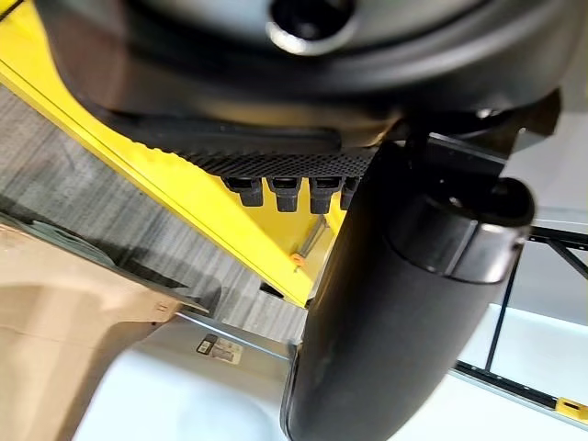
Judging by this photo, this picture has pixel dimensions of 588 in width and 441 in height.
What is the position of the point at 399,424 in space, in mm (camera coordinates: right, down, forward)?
(28, 58, 85)

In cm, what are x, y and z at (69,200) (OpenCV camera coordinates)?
(-46.7, -6.4, 55.1)

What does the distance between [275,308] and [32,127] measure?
933mm

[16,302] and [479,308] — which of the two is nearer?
[479,308]

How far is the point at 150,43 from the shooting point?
0.143ft

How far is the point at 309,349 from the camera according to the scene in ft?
0.290

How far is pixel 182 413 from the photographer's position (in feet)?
1.252

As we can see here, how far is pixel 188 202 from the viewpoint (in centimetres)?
54.9

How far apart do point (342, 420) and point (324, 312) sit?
0.035 m

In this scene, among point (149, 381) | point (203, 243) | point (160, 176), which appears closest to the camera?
point (149, 381)

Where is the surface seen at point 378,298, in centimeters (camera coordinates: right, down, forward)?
(1.7, 1.6, 6.7)

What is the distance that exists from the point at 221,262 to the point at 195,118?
880mm

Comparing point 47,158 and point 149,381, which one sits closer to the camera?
point 149,381

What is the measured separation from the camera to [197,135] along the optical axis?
63 millimetres

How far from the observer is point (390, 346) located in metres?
0.071

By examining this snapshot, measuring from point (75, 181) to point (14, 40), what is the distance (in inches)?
11.42

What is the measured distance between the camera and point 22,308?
1.305 feet

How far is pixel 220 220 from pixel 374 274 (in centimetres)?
59.7

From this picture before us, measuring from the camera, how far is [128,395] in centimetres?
36.8

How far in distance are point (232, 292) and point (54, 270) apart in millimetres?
575

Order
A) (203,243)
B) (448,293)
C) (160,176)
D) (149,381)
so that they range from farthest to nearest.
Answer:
(203,243), (160,176), (149,381), (448,293)

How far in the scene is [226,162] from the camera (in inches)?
3.95
